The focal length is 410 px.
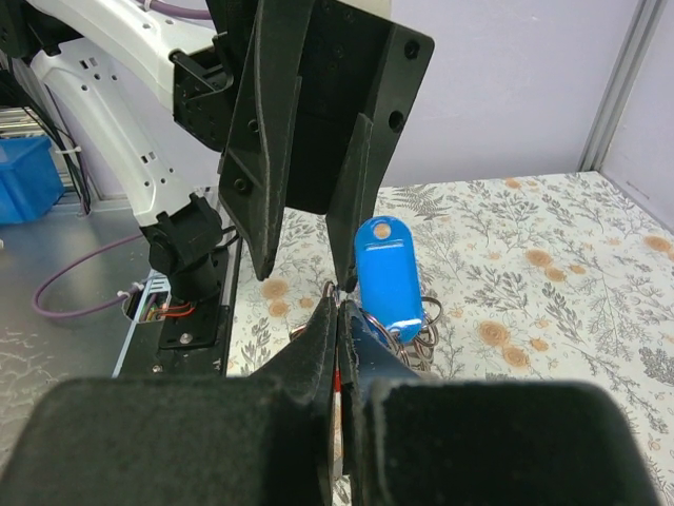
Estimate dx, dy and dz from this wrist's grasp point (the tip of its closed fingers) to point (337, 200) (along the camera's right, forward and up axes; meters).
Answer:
(-0.001, 0.058, 0.047)

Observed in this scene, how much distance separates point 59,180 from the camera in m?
0.802

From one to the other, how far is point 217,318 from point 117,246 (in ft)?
0.895

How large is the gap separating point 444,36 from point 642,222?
46.3 centimetres

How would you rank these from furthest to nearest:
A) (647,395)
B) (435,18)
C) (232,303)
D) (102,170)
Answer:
(102,170), (435,18), (232,303), (647,395)

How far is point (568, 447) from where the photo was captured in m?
0.031

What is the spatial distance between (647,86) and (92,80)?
2.824 feet

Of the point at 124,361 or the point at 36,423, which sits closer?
the point at 36,423

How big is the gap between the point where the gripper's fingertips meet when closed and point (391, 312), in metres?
0.019

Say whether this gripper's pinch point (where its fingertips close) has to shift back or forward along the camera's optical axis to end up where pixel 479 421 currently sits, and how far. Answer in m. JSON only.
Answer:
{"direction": "back", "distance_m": 0.117}

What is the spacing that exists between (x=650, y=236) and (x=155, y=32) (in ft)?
2.461

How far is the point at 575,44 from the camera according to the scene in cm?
72.4

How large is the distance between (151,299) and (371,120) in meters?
0.512

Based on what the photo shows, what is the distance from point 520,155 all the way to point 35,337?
90.0cm

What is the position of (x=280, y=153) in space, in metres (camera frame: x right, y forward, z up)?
(-0.023, 0.160, 0.041)

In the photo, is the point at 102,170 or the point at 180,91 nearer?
the point at 180,91

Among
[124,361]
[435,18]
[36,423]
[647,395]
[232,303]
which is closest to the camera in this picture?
[36,423]

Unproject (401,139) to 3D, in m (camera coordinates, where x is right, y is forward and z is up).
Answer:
(0.120, 0.809, 0.232)

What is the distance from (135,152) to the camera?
1.457 ft

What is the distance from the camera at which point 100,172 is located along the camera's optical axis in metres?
0.779

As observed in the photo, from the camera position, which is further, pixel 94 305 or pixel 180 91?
pixel 94 305

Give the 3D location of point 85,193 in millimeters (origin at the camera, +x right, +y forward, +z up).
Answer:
(-476, 762, 120)

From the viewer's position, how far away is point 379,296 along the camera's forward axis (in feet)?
0.480

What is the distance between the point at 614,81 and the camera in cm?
76.2

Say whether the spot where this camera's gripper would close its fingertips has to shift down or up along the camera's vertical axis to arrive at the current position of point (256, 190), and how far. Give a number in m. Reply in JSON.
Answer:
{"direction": "up", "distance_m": 0.050}

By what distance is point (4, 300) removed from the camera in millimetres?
594

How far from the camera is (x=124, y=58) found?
0.334 meters
